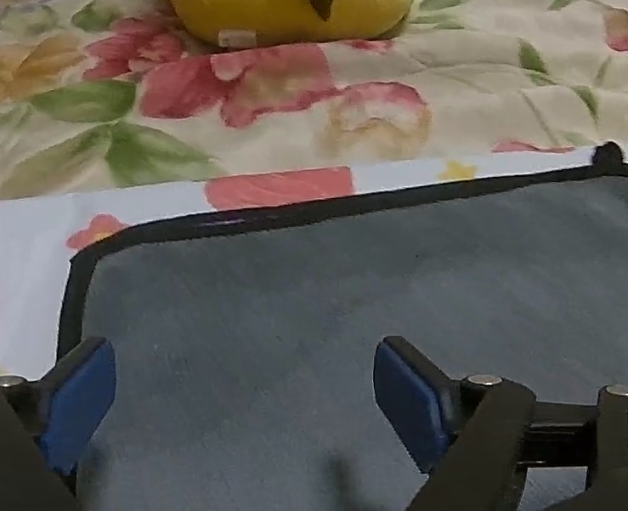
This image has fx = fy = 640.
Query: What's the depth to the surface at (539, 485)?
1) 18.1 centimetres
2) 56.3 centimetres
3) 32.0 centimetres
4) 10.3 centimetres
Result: 1)
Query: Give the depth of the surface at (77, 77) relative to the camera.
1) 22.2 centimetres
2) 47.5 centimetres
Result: 2)
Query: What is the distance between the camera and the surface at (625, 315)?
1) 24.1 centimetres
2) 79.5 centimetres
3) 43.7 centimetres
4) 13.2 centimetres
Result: 1)
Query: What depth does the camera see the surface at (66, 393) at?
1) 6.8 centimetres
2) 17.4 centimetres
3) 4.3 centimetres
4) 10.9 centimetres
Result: 4)
